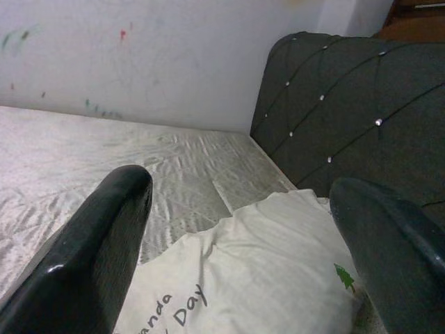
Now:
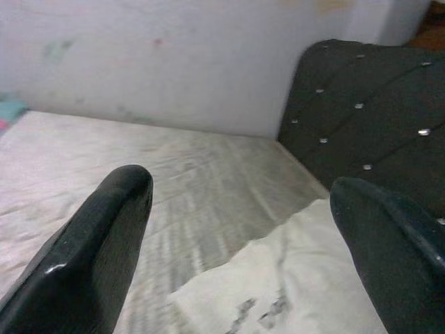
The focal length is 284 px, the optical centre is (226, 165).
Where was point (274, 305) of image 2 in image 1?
[190, 299]
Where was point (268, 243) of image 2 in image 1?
[200, 236]
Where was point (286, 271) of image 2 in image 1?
[210, 264]
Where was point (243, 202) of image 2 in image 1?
[201, 196]
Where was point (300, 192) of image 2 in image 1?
[265, 186]
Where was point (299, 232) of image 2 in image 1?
[237, 225]
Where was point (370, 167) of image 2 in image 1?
[331, 159]
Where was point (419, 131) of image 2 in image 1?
[373, 122]
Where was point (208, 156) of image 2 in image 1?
[174, 151]
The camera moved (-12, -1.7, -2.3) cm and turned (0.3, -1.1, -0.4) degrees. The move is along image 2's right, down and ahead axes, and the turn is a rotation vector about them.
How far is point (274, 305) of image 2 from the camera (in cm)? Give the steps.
Same point in image 1: (190, 299)
Lens distortion: small
Without the rotation = (190, 299) rotated by (-0.3, 1.1, 0.4) degrees = (195, 300)
Disparity in x = 195 - 274 = -79 px
Pixels from centre = 195 - 226 = -31 px
Depth = (focal length · move right - pixels from centre · move ahead) / disparity = (284 · (-12) - (-31) · (-2.3)) / (-79) = (-3408 - 71.3) / (-79) = -3479.3 / (-79) = 44.0 cm
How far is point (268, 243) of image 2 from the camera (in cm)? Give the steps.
Same point in image 1: (200, 236)
Lens distortion: small
Without the rotation = (200, 236) rotated by (-0.3, 1.1, 0.4) degrees = (205, 237)
Disparity in x = 205 - 268 = -63 px
Pixels from centre = 205 - 226 = -21 px
Depth = (focal length · move right - pixels from centre · move ahead) / disparity = (284 · (-12) - (-21) · (-2.3)) / (-63) = (-3408 - 48.3) / (-63) = -3456.3 / (-63) = 54.9 cm
